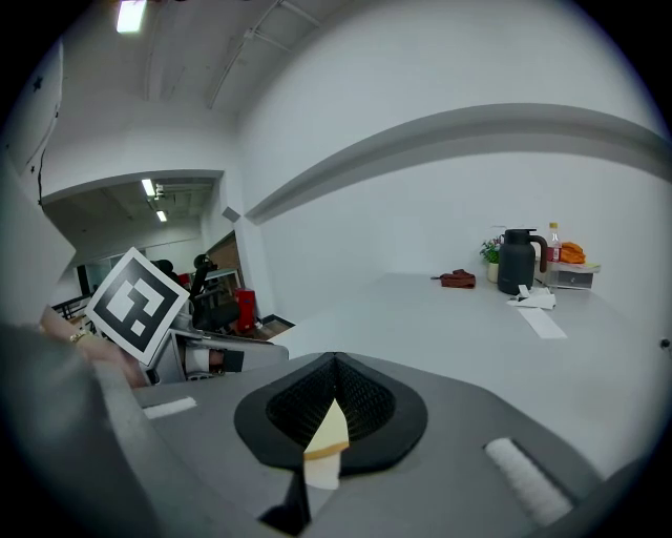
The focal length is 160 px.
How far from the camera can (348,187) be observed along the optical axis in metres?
0.928

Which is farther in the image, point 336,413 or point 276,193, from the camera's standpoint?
point 276,193

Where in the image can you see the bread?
(328, 433)

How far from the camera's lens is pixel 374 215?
0.867m

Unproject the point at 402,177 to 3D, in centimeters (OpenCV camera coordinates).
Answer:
(33.8, -47.8, 71.6)

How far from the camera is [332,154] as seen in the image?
783mm

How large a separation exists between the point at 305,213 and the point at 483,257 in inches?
47.03

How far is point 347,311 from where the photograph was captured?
489mm

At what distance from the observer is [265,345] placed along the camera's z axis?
0.149 metres

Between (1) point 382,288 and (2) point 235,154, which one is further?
(2) point 235,154

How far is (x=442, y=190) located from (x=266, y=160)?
140.7 centimetres

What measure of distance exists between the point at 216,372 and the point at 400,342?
323mm

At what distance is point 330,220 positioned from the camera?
1.075 meters

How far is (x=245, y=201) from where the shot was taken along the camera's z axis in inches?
62.48

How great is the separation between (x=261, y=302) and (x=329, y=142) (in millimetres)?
1835

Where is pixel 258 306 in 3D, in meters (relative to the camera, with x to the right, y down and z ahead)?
(-0.986, 0.460, 1.857)

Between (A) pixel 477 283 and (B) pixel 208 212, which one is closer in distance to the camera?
(A) pixel 477 283

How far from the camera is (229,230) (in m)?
2.330
